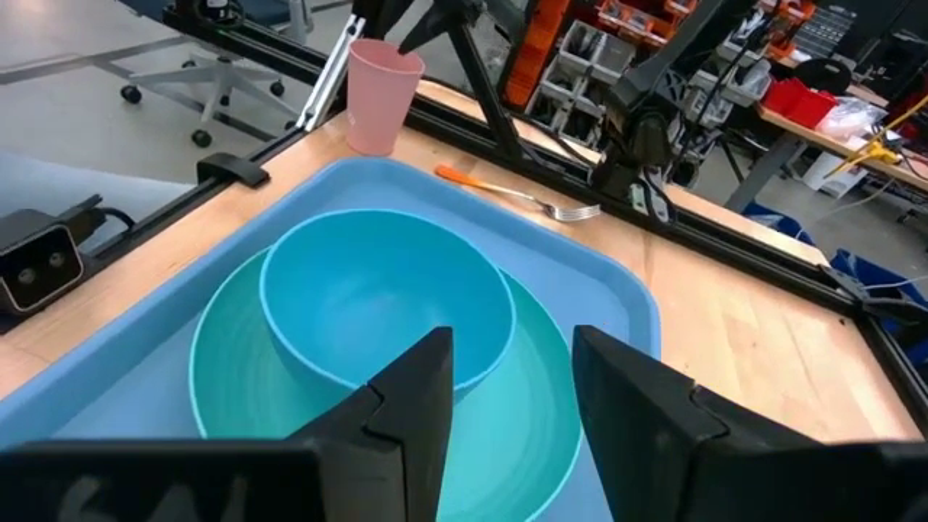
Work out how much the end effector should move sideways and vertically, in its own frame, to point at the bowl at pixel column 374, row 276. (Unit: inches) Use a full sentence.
To center the bowl at pixel column 374, row 276 on the tool axis, the gripper moves 2.9 in left and 2.5 in down.
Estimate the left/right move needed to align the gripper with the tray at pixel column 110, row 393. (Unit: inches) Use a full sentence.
The lateral move that lines the hand up with the tray at pixel column 110, row 393 is 8.3 in left.
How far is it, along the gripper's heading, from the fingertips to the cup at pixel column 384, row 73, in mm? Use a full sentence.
The forward distance from the fingertips along the tool axis to the cup at pixel column 384, row 73 is 419 mm.
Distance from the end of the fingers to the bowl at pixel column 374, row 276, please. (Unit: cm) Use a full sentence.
The gap from the gripper tips to the bowl at pixel column 374, row 276 is around 22.2 cm.
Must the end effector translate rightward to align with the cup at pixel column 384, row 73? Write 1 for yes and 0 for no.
0
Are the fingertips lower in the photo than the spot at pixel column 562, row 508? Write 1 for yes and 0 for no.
0.
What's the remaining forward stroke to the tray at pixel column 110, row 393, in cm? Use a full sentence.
Counting only the direction the gripper points, the tray at pixel column 110, row 393 is ahead of the jaw tips by 12.3 cm.
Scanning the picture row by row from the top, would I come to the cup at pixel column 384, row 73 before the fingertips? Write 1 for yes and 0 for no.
1.
